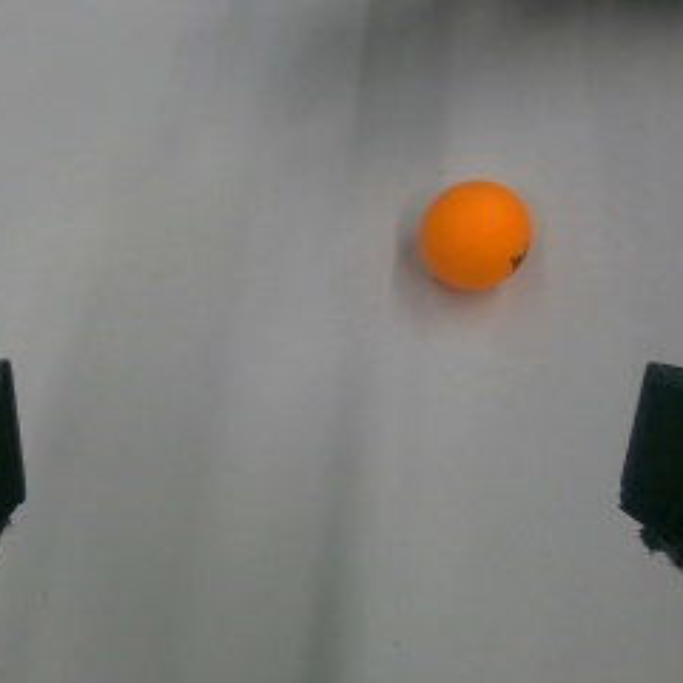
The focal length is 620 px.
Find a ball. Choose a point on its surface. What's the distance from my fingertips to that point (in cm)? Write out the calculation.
Where the fingertips would meet: at (323, 376), depth ~ 11.2 cm
Ball: at (473, 237), depth ~ 21.6 cm
Ahead = object depth - fingertip depth = 21.6 - 11.2 = 10.4 cm
Right of the fingertips ~ 6.3 cm
Down from the fingertips ~ -4.3 cm
Straight-line distance = sqrt(ahead**2 + right**2 + down**2) = sqrt(10.4**2 + 6.3**2 + (-4.3)**2) = 12.9 cm
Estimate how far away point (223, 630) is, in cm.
20.9
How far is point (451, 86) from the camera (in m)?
0.282
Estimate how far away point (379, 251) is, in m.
0.256
